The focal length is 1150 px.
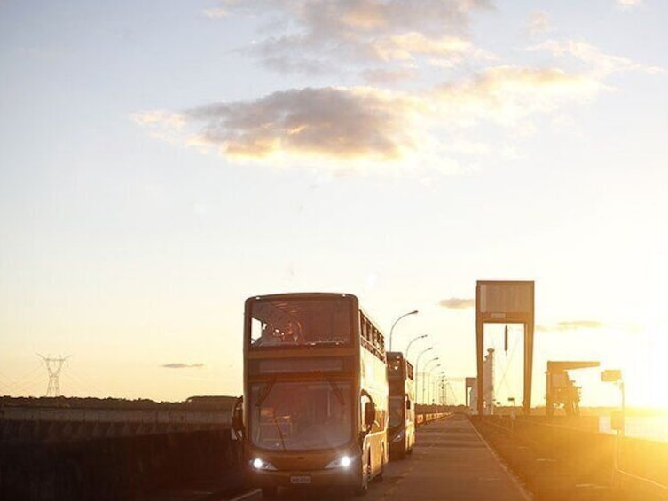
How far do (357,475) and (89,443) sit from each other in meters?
6.54

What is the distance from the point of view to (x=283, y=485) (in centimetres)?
2611

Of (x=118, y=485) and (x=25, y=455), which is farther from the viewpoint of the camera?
(x=118, y=485)

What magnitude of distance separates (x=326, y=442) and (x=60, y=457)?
7.14m

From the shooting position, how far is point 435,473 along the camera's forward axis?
38.3 meters

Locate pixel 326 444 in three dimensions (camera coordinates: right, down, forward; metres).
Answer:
(-0.18, 4.48, 26.54)

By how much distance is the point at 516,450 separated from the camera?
5867 cm

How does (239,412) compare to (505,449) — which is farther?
(505,449)

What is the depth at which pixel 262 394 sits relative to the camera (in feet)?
87.4

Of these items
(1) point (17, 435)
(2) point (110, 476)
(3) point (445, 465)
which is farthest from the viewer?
(1) point (17, 435)

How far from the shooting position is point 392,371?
53.4 m

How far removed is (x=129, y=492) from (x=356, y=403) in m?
5.47

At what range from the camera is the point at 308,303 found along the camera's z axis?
27.3 m

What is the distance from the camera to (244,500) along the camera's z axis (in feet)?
87.9

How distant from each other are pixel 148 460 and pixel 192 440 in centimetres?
468

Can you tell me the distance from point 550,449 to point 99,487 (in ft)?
120

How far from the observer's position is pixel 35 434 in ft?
203

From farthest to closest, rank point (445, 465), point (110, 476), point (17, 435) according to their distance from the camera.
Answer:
1. point (17, 435)
2. point (445, 465)
3. point (110, 476)

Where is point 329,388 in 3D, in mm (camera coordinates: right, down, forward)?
(-103, 3215, 26722)

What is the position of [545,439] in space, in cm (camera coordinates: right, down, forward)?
(1124, 1006, 6111)

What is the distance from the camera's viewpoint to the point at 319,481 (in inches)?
1031

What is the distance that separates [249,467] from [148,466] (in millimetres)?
2679
